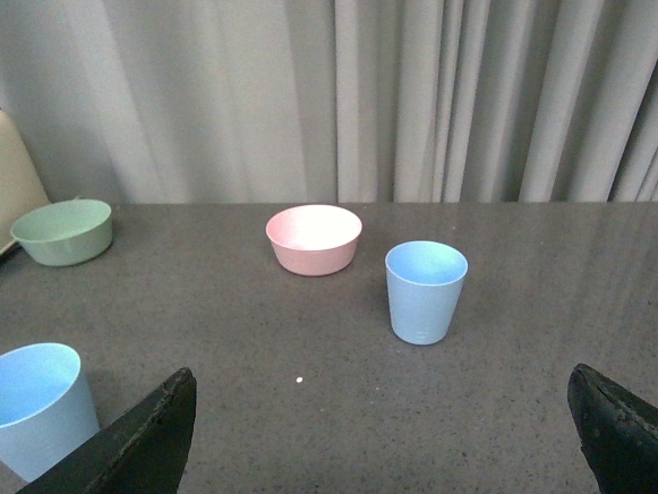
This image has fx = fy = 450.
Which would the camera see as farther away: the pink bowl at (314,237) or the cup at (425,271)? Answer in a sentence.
Comparing the pink bowl at (314,237) with the cup at (425,271), the object at greater depth is the pink bowl.
